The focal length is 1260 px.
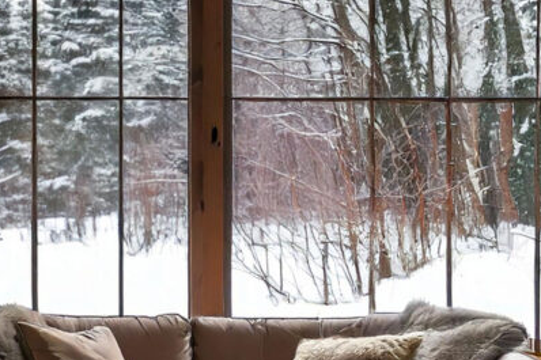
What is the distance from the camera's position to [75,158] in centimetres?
525

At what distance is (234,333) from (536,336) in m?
1.38

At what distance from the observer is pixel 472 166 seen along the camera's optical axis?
212 inches

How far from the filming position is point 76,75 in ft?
17.3

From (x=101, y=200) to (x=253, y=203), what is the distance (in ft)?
2.10

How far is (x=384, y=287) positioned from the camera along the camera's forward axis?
534cm

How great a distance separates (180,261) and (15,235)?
70 centimetres

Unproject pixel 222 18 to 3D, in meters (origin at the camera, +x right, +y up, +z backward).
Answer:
(-0.20, 0.68, -5.29)

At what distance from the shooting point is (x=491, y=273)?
5.37 m

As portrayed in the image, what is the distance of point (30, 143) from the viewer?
523 cm

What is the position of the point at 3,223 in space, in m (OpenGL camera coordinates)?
(-1.12, -0.18, -5.22)

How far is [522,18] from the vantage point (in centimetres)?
543

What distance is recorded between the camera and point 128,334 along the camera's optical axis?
4.76 meters

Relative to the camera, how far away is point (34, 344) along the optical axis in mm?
4504

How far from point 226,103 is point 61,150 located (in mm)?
716

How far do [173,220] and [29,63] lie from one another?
894 mm

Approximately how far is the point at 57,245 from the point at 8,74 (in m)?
0.75

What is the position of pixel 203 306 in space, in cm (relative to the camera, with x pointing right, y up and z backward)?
(-28, -53, -524)
